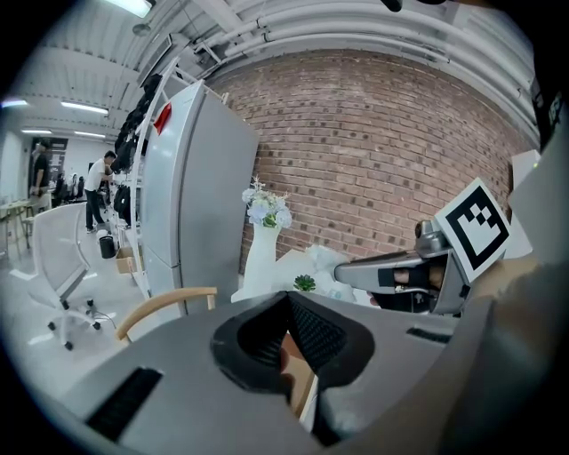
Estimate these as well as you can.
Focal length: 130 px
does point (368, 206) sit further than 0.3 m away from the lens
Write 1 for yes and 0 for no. 1
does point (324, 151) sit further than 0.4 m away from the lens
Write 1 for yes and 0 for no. 1
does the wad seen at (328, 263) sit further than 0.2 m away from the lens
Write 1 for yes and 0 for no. 0
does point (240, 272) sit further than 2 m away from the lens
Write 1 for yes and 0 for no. 0
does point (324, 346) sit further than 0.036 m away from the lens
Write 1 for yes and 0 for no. 1
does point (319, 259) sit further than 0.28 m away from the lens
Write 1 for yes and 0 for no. 0
